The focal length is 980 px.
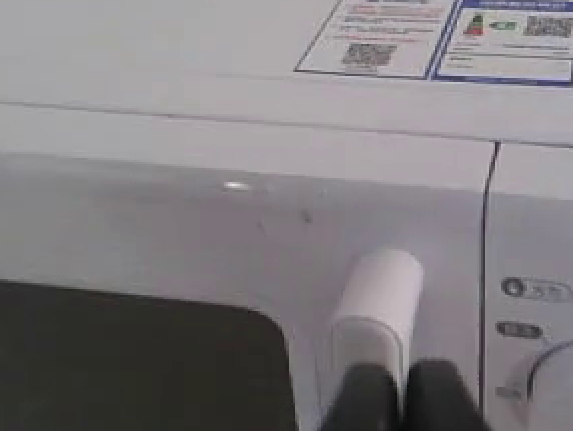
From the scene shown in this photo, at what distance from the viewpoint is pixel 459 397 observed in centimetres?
10.5

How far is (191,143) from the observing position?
0.302 metres

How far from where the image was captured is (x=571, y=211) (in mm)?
254

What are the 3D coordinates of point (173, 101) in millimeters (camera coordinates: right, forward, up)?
(-36, 323, 37)

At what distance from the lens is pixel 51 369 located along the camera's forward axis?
1.223 feet

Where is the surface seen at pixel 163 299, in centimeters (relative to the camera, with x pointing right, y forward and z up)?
(-3.9, 32.7, -2.7)

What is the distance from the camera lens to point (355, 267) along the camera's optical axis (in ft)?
0.920

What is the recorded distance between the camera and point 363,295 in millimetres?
264

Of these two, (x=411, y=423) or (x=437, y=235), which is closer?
(x=411, y=423)

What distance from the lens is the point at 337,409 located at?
0.338 feet

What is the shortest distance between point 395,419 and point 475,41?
253mm

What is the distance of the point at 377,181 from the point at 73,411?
0.175 metres

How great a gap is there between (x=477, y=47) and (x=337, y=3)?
0.069 m

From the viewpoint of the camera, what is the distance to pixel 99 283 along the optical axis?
331mm

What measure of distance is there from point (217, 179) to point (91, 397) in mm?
127

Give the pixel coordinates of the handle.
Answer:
(369, 303)

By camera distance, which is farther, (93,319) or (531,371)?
(93,319)

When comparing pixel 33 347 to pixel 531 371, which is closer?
pixel 531 371
